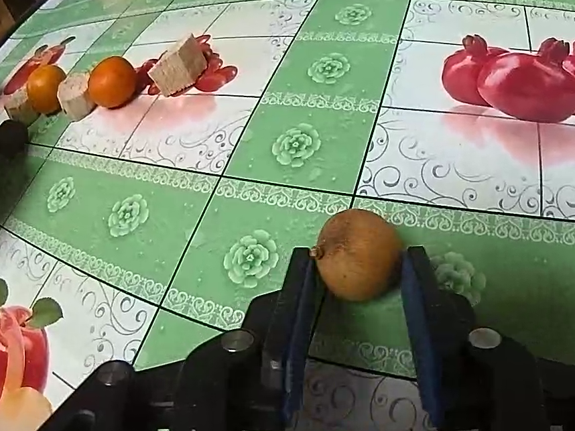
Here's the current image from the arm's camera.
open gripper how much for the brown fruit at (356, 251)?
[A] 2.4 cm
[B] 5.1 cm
[A] 2.4 cm

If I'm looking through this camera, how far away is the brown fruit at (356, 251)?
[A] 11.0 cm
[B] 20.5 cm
[A] 11.0 cm

